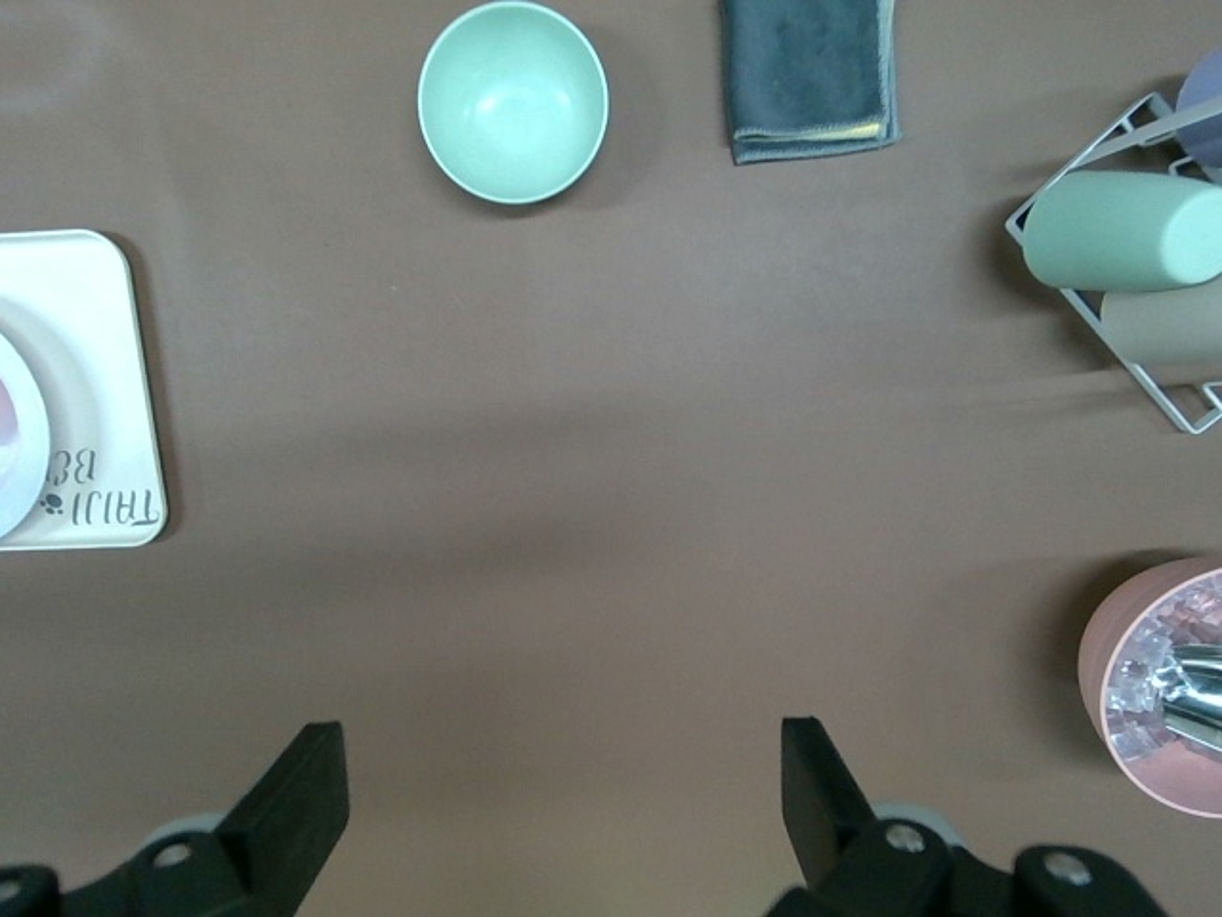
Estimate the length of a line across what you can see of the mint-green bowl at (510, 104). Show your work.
True size ≈ 13.7 cm
Edge pixels: (419, 102), (608, 102)
Size in the image = 608 − 419 = 189 px
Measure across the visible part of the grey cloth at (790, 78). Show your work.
True size ≈ 12.2 cm
Edge pixels: (726, 82), (894, 74)
Size in the image = √((894 − 726)² + (82 − 74)²) = 168 px
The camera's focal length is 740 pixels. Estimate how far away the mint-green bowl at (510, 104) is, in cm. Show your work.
Depth = focal length × true size ÷ size in the image = 740 × 13.7 ÷ 189 = 53.6 cm
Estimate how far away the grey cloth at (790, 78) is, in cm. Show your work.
Depth = focal length × true size ÷ size in the image = 740 × 12.2 ÷ 168 = 53.7 cm
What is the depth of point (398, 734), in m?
0.67
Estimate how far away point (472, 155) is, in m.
0.55
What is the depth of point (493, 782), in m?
0.67
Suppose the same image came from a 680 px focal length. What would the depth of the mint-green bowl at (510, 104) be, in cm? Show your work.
Depth = focal length × true size ÷ size in the image = 680 × 13.7 ÷ 189 = 49.3 cm
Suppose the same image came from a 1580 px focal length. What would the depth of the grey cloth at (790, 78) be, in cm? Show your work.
Depth = focal length × true size ÷ size in the image = 1580 × 12.2 ÷ 168 = 114.7 cm
